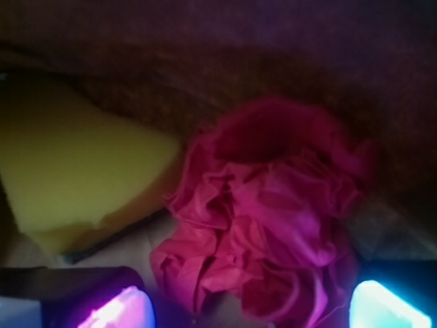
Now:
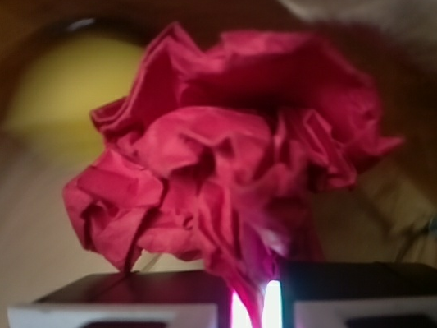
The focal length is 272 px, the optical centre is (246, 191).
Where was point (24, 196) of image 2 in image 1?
out of view
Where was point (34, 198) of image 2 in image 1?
out of view
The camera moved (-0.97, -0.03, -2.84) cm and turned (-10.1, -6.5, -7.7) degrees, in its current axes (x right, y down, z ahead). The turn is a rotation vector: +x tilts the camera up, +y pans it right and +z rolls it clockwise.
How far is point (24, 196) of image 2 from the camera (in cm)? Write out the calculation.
Match in image 1: out of view, so can't triangulate
Depth by eye ≈ 12.1 cm
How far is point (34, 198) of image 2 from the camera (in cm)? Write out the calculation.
Match in image 1: out of view, so can't triangulate
Depth by eye ≈ 12.2 cm
